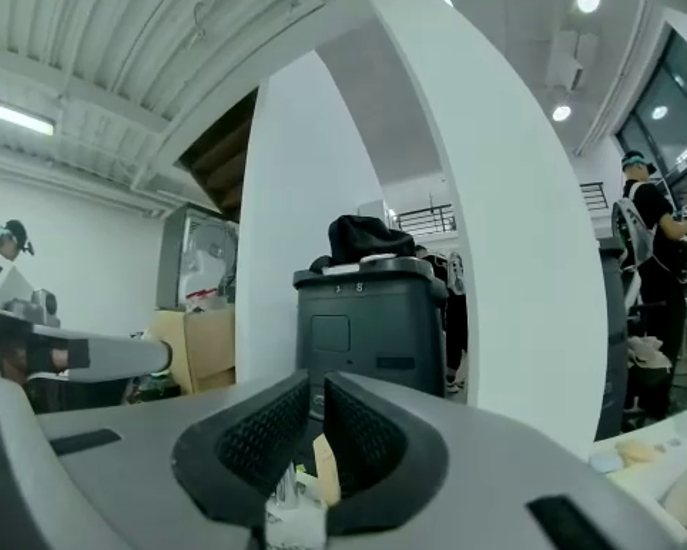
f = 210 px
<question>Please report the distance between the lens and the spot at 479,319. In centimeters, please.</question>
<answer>I'd estimate 28.7 cm.</answer>
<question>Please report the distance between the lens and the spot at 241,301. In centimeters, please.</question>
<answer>I'd estimate 83.4 cm.</answer>
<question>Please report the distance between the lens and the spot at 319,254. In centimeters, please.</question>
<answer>I'd estimate 133.4 cm.</answer>
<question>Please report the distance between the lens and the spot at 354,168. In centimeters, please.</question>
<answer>I'd estimate 218.9 cm.</answer>
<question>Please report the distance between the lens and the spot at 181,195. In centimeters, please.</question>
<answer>I'd estimate 219.2 cm.</answer>
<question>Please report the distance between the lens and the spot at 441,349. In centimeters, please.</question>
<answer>I'd estimate 67.7 cm.</answer>
